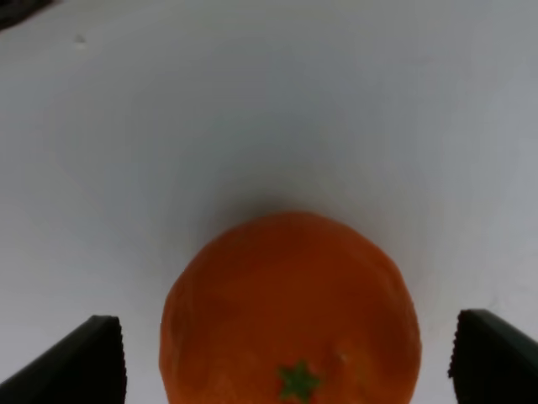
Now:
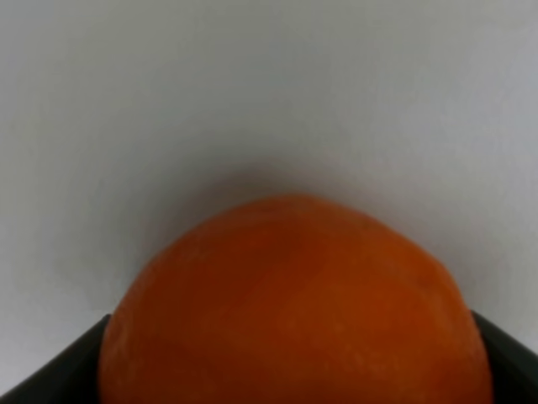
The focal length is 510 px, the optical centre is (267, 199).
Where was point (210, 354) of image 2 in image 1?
[241, 283]
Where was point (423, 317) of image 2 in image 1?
[372, 276]
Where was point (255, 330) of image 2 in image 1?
[270, 271]
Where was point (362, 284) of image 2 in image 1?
[336, 252]
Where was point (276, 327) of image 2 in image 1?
[282, 271]
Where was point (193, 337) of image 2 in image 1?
[231, 273]
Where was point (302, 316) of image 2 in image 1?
[299, 266]
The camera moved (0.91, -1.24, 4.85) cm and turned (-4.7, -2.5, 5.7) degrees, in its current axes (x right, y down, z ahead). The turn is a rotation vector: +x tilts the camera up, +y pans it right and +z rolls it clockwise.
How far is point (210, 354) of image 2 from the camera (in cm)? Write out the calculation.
In image 1: (241, 283)
Lens distortion: small
With the camera's turn undone = (241, 283) rotated by (4.7, 2.5, -5.7) degrees = (270, 242)
Shift in y = 242 - 354 = -112 px
Pixels from centre = 242 - 199 = 43 px
Depth = (focal length × move down - pixels from centre × move ahead) / shift = (510 × (-1.24) - 43 × 4.85) / (-112) = (-632.4 - 208.55) / (-112) = -840.95 / (-112) = 7.5 cm
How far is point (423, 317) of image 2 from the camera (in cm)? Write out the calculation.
In image 1: (372, 276)
Lens distortion: small
With the camera's turn undone = (372, 276) rotated by (4.7, 2.5, -5.7) degrees = (400, 222)
Shift in y = 222 - 317 = -95 px
Pixels from centre = 222 - 199 = 23 px
Depth = (focal length × move down - pixels from centre × move ahead) / shift = (510 × (-1.24) - 23 × 4.85) / (-95) = (-632.4 - 111.55) / (-95) = -743.95 / (-95) = 7.8 cm
